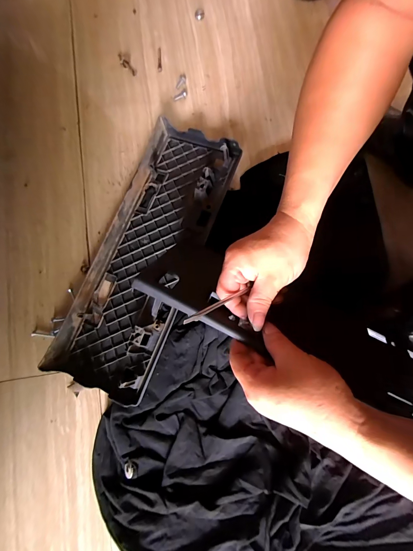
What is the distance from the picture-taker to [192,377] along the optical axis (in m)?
0.415

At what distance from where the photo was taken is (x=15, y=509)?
0.403 metres

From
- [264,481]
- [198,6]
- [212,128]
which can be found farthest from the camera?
[198,6]

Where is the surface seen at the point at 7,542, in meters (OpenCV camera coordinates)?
(-0.297, 0.399, 0.395)

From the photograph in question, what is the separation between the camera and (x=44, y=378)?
17.28 inches

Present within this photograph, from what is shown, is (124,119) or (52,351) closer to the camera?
(52,351)

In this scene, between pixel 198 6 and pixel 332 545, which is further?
pixel 198 6

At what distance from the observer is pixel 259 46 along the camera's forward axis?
56.3 centimetres

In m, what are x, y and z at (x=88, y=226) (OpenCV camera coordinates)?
(-0.215, -0.089, 0.483)

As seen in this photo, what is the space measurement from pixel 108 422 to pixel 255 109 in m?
0.627

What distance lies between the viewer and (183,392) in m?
0.412

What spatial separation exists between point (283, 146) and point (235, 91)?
0.497ft

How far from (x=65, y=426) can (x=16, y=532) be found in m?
0.159

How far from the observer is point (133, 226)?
0.472 m

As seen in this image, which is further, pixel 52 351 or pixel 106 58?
pixel 106 58

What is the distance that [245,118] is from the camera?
52.9cm

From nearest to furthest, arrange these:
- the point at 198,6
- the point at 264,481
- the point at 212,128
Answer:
1. the point at 264,481
2. the point at 212,128
3. the point at 198,6

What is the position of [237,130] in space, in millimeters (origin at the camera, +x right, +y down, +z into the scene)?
(61, -287, 524)

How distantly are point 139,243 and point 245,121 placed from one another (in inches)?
12.79

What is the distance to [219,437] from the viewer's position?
399mm

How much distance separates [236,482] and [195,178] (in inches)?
19.44

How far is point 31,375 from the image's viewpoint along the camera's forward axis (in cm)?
43.7

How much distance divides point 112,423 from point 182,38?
752 mm
